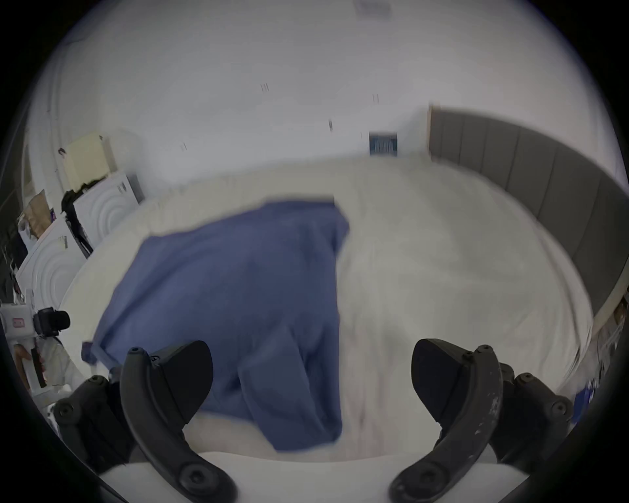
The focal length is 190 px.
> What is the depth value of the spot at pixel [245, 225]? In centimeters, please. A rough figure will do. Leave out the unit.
44
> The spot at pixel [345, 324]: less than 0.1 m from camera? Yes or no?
No
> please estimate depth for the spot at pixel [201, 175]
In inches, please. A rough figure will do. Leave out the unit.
42
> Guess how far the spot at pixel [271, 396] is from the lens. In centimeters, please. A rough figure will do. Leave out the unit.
17
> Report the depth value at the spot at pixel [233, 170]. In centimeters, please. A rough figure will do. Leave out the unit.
106
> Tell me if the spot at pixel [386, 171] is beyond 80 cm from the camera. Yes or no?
No
